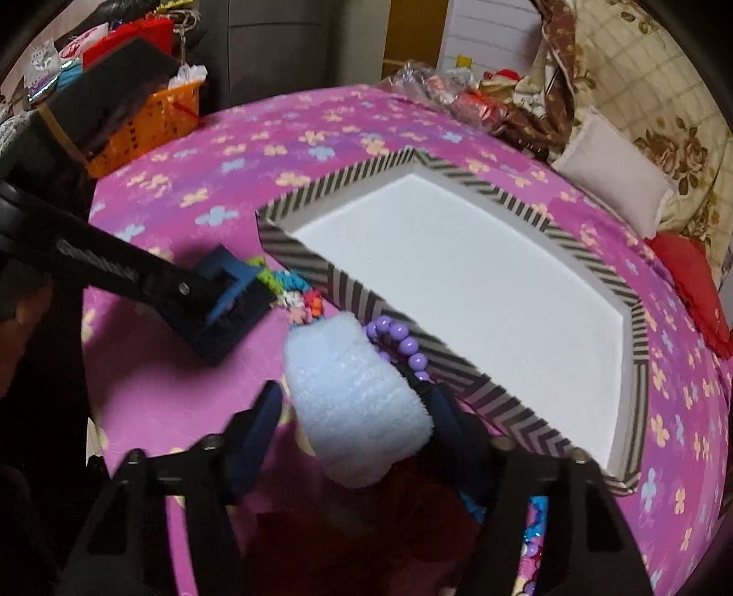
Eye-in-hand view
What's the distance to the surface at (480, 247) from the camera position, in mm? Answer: Roughly 240 mm from the viewpoint.
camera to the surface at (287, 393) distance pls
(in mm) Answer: 149 mm, roughly.
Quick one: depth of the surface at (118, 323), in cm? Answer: It's 16.0 cm away.
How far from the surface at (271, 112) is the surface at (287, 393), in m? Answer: My estimate is 0.649 m.
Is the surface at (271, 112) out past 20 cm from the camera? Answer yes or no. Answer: Yes
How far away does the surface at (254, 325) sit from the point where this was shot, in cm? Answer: Approximately 16.9 cm.
